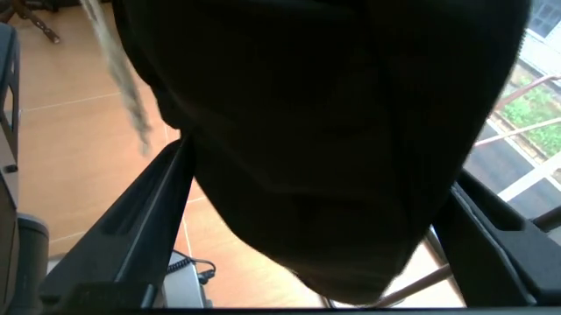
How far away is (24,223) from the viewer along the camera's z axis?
410 mm

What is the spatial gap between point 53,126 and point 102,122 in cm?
21.2

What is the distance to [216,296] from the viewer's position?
39.96 inches

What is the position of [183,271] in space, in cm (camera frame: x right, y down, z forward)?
(-26.9, 32.4, 80.7)

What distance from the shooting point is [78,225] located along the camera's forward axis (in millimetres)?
1085

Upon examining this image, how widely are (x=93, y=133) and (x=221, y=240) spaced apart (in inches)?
32.62

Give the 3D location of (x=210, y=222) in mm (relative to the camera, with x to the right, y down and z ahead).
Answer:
(-278, 268, 1179)

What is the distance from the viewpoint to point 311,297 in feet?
3.395

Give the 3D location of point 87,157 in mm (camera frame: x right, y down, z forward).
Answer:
(-863, -5, 1276)

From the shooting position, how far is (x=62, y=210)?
1.114 meters

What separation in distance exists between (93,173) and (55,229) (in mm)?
264

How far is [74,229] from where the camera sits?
107.4cm

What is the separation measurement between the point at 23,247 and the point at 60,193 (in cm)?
92.3

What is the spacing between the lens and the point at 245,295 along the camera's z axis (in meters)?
1.038

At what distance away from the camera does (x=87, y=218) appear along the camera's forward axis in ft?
3.622

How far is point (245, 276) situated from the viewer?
41.86 inches

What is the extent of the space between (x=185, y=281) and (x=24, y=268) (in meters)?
0.463
